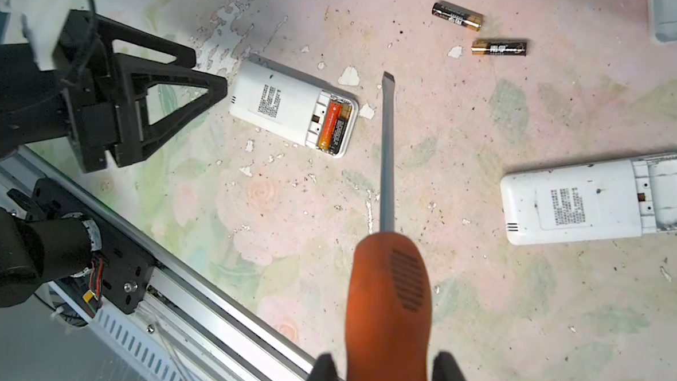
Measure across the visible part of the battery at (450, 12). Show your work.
Real size ≈ 4.4 cm
Edge pixels: (433, 7), (482, 23)
Size in the image = √((482 − 433)² + (23 − 7)²) = 52 px
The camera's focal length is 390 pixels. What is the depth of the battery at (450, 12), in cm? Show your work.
Depth = focal length × real size ÷ size in the image = 390 × 4.4 ÷ 52 = 33.0 cm
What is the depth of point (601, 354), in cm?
30.7
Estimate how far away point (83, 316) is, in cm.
47.4
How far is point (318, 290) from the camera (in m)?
0.38
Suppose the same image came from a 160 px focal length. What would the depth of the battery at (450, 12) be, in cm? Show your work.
Depth = focal length × real size ÷ size in the image = 160 × 4.4 ÷ 52 = 13.5 cm
